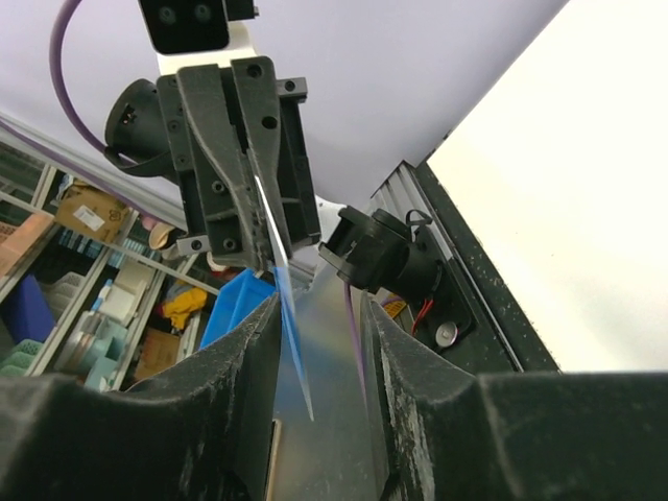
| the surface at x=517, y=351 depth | 376 millimetres |
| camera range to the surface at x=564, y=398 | 33 millimetres |
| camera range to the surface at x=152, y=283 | 2510 millimetres |
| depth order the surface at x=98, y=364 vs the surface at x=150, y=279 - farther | the surface at x=150, y=279 |
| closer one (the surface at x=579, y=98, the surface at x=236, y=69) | the surface at x=236, y=69 |
